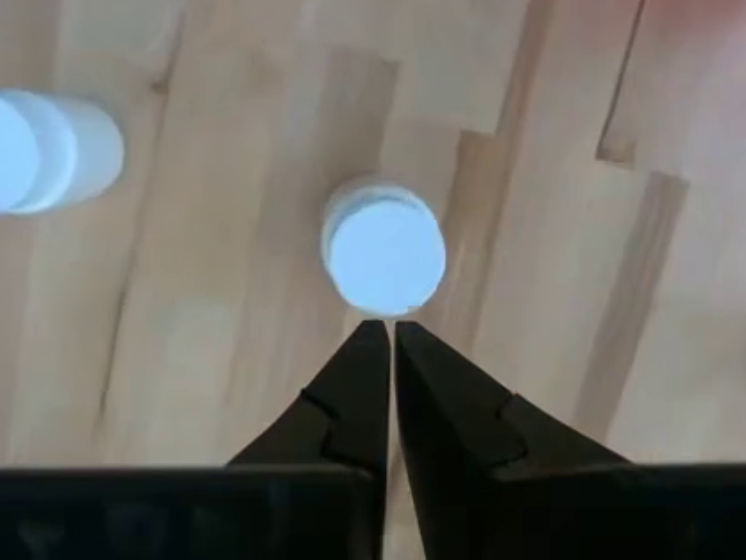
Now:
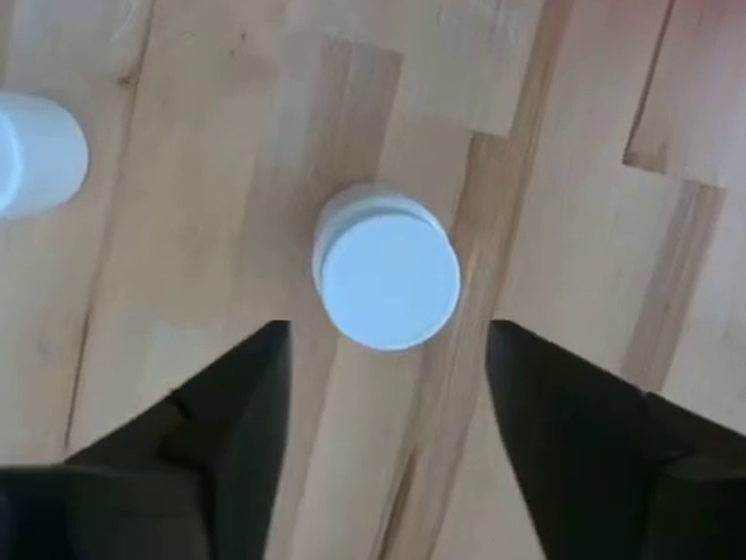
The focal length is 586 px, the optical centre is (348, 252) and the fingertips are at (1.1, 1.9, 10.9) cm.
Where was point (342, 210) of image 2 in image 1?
[346, 197]
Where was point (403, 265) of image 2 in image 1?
[398, 244]
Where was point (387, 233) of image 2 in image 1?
[385, 218]
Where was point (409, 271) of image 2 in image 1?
[403, 249]
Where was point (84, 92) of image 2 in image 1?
[123, 96]
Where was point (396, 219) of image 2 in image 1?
[391, 206]
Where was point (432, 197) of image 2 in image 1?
[425, 187]
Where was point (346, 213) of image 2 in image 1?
[349, 200]
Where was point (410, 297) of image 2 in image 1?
[404, 274]
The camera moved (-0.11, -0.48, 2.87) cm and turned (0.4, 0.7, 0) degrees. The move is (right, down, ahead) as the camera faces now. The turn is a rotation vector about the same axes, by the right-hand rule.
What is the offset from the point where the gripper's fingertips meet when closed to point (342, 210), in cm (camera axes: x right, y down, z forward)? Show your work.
Match in image 1: (346, 197)
Lens distortion: small
Without the rotation = (346, 197) rotated by (-0.4, -0.7, 0) degrees = (339, 201)
Disparity in y = 201 - 210 = -9 px, too small to triangulate
Depth by eye ≈ 17.9 cm
Right of the camera = (x - centre x) · depth / focal length = (342 - 348) · 17.9 / 586 = -0.2 cm
Down from the camera = (y - centre y) · depth / focal length = (210 - 252) · 17.9 / 586 = -1.3 cm
Offset = (right, down, depth) - fingertips = (-0.2, -1.3, 17.9) - (1.1, 1.9, 10.9) = (-1.3, -3.2, 7.0) cm
Would the fingertips close on that exact spot? no
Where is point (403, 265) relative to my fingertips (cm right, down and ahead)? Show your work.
Match in image 1: (398, 244)
Lens distortion: small
Without the rotation = (398, 244) rotated by (-0.4, -0.7, 0) degrees = (391, 248)
Disparity in y = 248 - 265 = -17 px
Pixels from centre = 248 - 252 = -4 px
Depth = (focal length · move down - pixels from centre · move ahead) / disparity = (586 · (-0.48) - (-4) · 2.87) / (-17) = (-281.28 - (-11.48)) / (-17) = -269.8 / (-17) = 15.9 cm
Right of the camera = (x - centre x) · depth / focal length = (403 - 348) · 15.9 / 586 = 1.5 cm
Down from the camera = (y - centre y) · depth / focal length = (265 - 252) · 15.9 / 586 = 0.4 cm
Offset = (right, down, depth) - fingertips = (1.5, 0.4, 15.9) - (1.1, 1.9, 10.9) = (0.4, -1.5, 5.0) cm
Would the fingertips close on that exact spot? no
